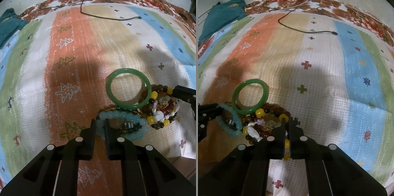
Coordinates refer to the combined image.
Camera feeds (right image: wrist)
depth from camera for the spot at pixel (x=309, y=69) 17.0 centimetres or so.
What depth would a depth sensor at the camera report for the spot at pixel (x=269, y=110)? Roughly 14.0 centimetres from the viewpoint.
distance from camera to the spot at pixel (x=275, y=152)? About 6.5 centimetres.
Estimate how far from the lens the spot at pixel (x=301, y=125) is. Around 13.7 centimetres.
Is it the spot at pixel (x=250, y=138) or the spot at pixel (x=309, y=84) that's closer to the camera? The closer one is the spot at pixel (x=250, y=138).
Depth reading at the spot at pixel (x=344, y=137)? Roughly 12.5 centimetres.
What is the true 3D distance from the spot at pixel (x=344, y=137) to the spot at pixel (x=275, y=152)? It comes to 11.4 centimetres.
